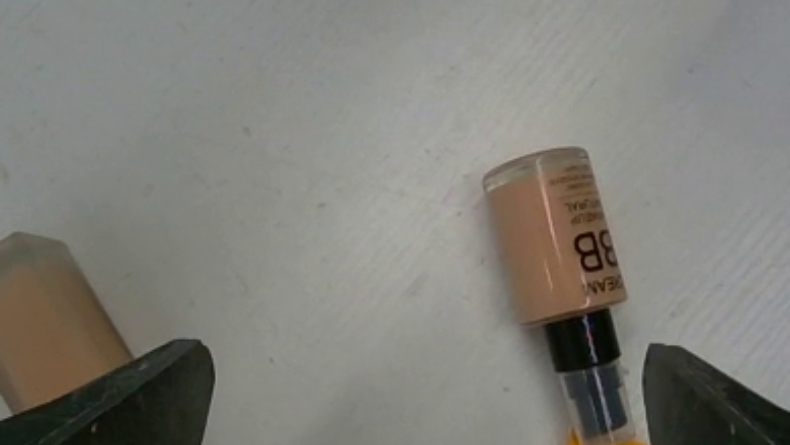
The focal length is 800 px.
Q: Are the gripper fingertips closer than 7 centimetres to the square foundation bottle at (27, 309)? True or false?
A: False
